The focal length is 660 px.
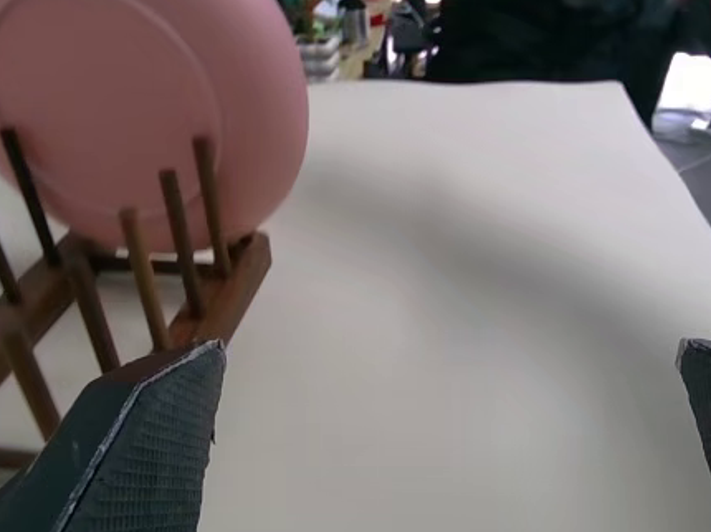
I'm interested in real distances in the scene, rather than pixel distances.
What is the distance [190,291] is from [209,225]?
0.127 feet

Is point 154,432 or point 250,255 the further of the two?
point 250,255

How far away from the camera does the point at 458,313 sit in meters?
0.353

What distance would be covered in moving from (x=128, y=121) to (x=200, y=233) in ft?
0.216

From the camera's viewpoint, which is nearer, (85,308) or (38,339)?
(85,308)

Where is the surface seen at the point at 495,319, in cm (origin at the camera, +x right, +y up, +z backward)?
(7.5, -2.9, -34.5)

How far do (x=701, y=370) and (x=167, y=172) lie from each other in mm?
273

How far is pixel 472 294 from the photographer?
366 mm

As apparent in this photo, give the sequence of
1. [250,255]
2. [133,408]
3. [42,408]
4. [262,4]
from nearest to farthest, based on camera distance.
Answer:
[133,408]
[42,408]
[262,4]
[250,255]

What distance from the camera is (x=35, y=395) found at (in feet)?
0.693

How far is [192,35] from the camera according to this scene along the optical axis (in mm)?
301

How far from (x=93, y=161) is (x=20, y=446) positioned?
14.7 centimetres

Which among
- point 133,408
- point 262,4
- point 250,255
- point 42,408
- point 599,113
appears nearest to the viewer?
point 133,408

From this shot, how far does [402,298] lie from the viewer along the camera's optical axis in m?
0.367

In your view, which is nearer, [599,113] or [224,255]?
[224,255]

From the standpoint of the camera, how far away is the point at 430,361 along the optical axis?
1.050 ft

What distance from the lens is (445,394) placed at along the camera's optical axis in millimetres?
300

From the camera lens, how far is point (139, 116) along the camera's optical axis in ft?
1.073

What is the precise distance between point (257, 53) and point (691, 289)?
10.54 inches

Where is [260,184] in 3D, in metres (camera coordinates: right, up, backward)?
(-0.049, 0.042, -0.343)

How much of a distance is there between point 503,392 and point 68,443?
0.253 metres

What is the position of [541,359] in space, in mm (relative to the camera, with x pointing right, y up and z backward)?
(92, -47, -317)

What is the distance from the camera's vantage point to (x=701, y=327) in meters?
0.333
